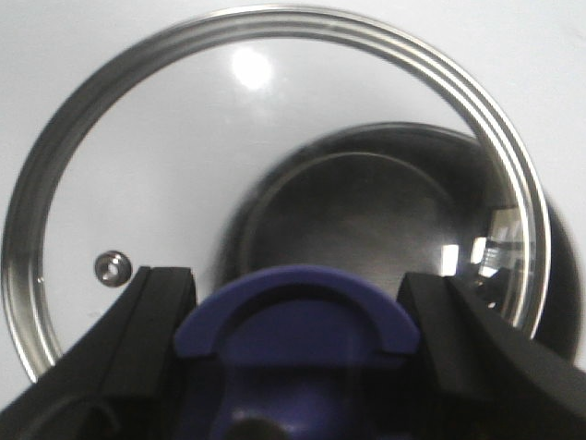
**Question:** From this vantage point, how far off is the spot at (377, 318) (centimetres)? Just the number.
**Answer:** 9.4

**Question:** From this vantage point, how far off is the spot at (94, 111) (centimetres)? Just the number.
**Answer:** 26.1

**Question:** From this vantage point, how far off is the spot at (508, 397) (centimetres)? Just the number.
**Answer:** 7.8

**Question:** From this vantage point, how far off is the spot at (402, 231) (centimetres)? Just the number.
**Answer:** 29.0

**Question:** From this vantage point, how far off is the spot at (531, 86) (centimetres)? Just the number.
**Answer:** 28.5

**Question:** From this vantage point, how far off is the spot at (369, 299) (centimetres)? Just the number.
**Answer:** 9.4

